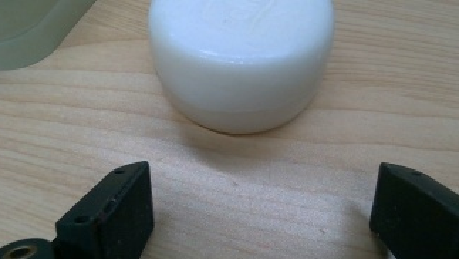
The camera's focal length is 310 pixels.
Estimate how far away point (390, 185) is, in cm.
8.2
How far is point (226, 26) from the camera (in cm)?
9.5
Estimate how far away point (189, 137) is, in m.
0.119
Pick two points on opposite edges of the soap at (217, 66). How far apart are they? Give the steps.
Actual size: about 5.6 cm
Opposite edges: (155, 66), (324, 66)
Size in the image = 324 - 155 = 169 px
